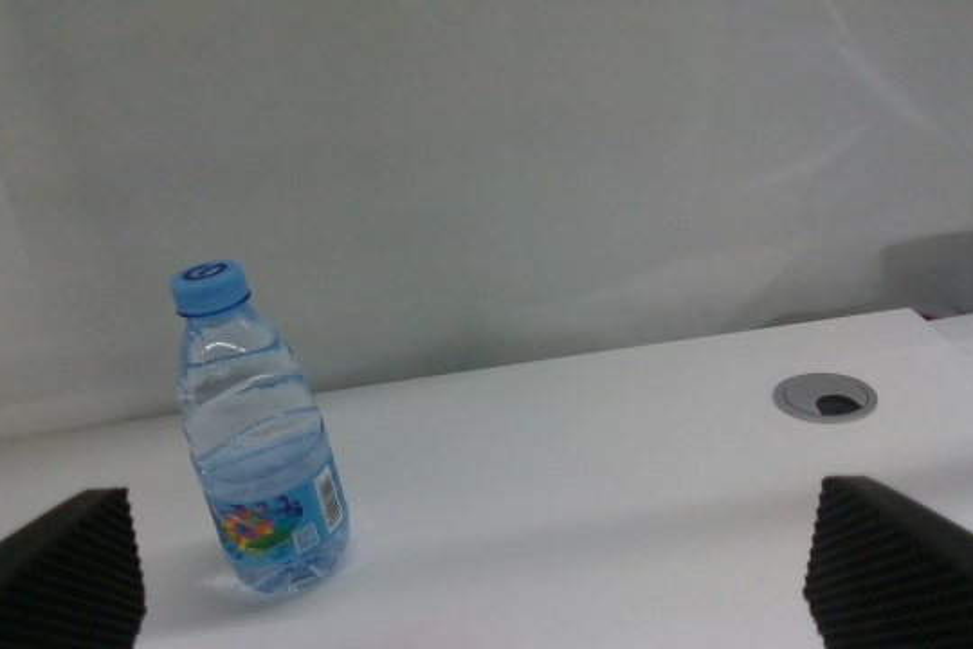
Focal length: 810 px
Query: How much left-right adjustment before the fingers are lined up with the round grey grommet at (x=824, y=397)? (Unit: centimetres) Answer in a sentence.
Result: For the fingers to line up with the round grey grommet at (x=824, y=397), the hand should shift 21.9cm right.
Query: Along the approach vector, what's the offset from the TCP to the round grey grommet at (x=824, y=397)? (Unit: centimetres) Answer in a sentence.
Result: The remaining forward travel before the fingers are even with the round grey grommet at (x=824, y=397) is 34.8cm.
